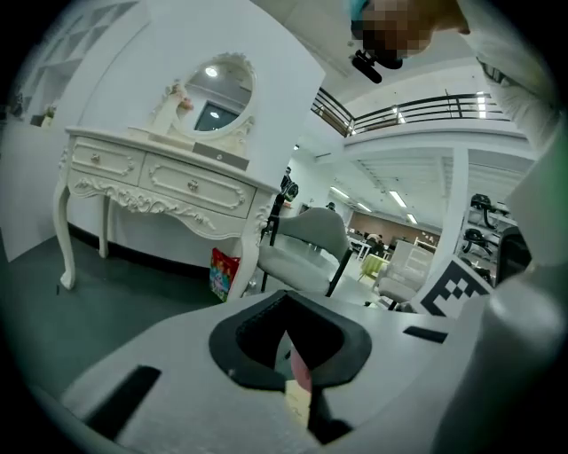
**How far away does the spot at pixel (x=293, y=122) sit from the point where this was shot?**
about 0.869 meters

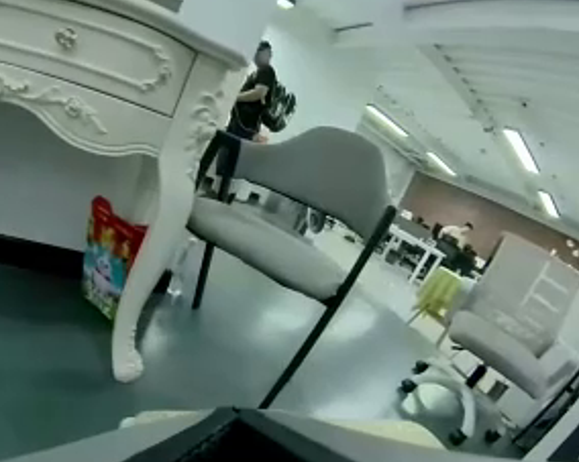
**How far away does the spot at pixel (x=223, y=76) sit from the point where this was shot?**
about 0.513 meters

